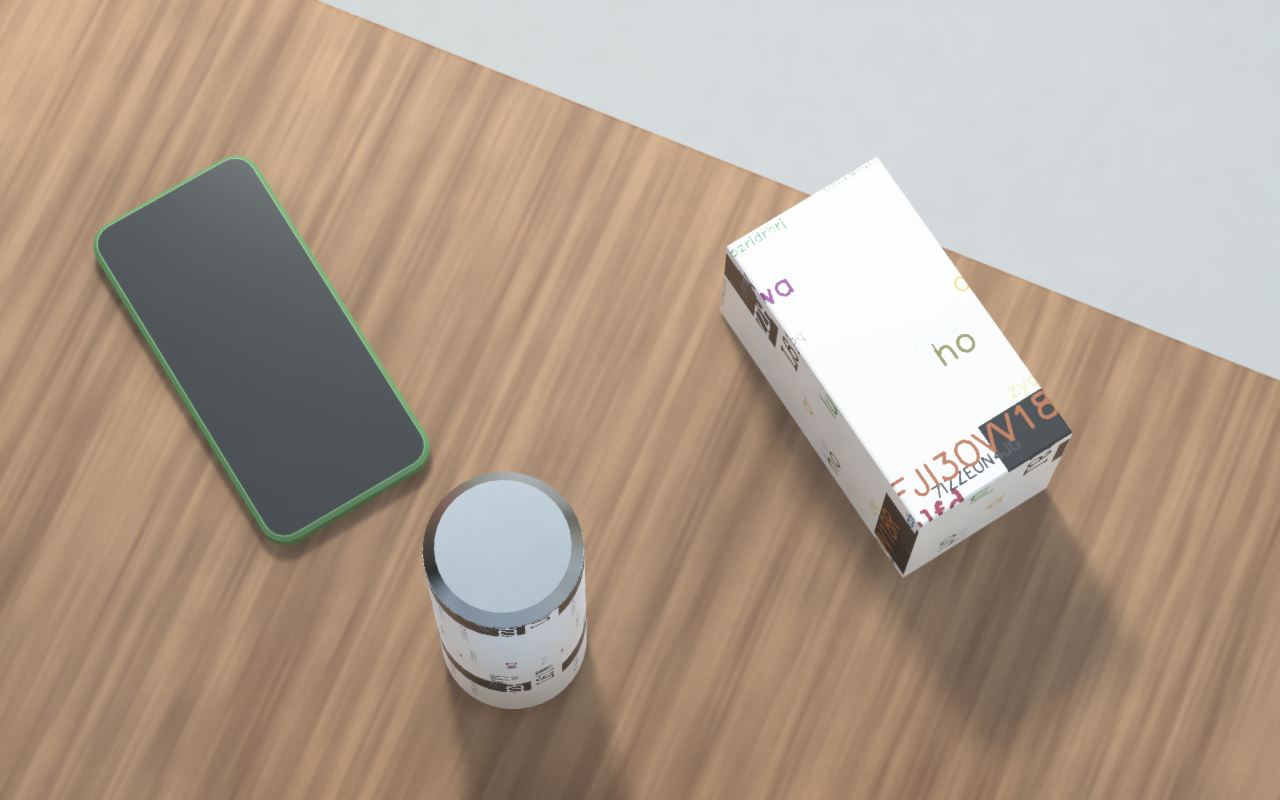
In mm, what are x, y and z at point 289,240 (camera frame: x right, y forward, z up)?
(-133, 1186, 61)

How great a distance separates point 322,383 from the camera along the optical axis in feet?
3.834

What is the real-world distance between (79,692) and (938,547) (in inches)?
12.56

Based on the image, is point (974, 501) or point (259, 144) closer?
point (974, 501)

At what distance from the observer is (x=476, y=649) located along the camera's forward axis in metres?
1.053

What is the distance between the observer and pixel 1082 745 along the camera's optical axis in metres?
1.137

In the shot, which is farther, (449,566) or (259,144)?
(259,144)

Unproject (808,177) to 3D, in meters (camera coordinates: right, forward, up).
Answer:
(0.108, 1.991, 0.142)

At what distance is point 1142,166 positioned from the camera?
1996 millimetres

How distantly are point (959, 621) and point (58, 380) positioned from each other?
35.0 centimetres

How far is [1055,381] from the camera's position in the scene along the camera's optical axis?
1.180 meters

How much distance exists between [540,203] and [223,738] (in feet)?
0.781

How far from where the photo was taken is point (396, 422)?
1164 mm

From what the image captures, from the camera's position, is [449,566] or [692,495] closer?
[449,566]

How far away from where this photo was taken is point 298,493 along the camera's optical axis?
1155 millimetres

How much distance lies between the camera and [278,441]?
1161 millimetres

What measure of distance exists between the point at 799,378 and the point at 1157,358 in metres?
0.149
